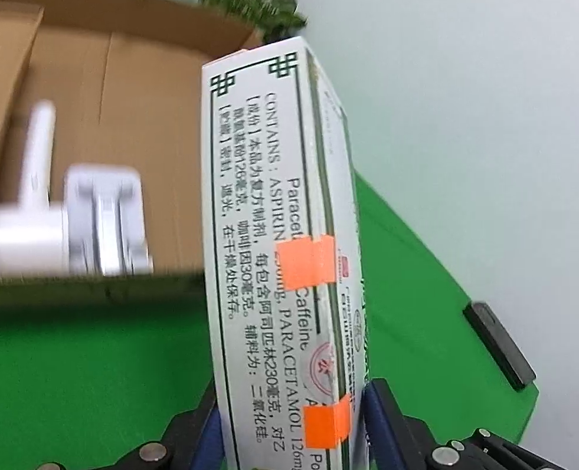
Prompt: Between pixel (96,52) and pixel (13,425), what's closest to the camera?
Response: pixel (13,425)

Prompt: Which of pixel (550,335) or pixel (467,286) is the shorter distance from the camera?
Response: pixel (550,335)

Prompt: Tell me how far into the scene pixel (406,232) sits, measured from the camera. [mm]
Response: 656

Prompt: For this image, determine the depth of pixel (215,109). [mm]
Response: 113

